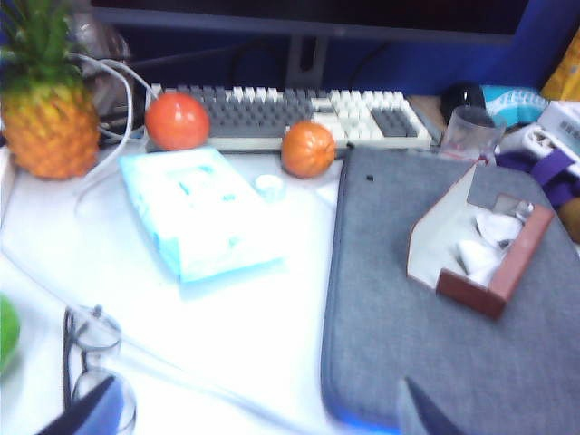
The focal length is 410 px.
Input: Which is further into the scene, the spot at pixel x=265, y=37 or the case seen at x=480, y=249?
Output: the spot at pixel x=265, y=37
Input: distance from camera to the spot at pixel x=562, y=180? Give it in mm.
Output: 586 mm
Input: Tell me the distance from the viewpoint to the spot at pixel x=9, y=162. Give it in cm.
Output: 48.5 cm
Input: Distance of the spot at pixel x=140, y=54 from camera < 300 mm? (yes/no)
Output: no
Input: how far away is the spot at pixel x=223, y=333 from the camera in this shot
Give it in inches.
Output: 14.5 in
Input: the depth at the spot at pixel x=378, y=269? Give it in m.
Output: 0.419 m
